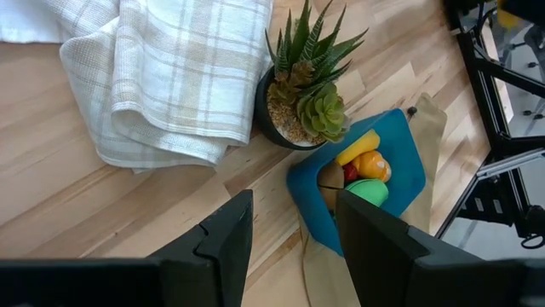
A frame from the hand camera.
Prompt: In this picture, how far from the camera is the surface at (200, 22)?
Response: Depth: 27.8 centimetres.

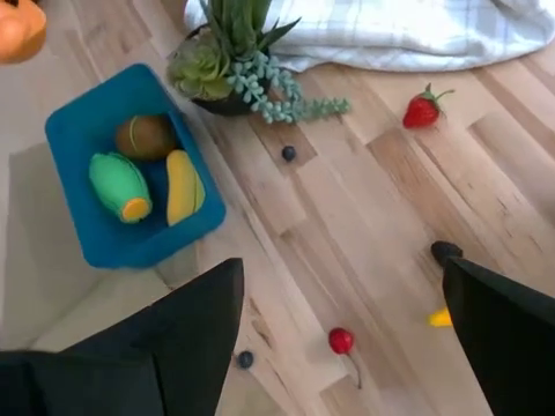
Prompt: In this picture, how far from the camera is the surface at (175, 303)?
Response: Depth: 7.8 centimetres.

